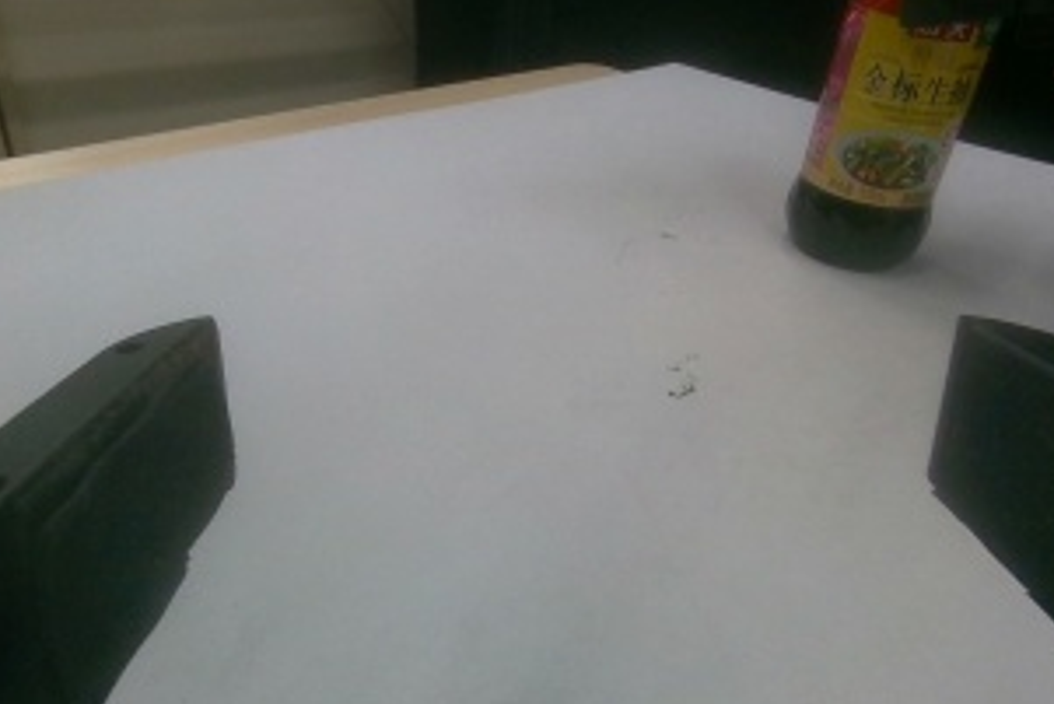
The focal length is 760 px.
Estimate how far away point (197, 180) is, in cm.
39.7
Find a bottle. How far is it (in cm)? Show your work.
Location: (905, 71)
Edge pixels: (838, 45), (975, 86)
Span in pixels = √((975 - 838)² + (86 - 45)²) = 143 px
Real span ≈ 5.9 cm
Depth = focal length · real span / span in pixels = 760 · 5.9 / 143 = 31.4 cm
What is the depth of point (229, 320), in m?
0.289
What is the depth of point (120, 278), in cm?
30.9
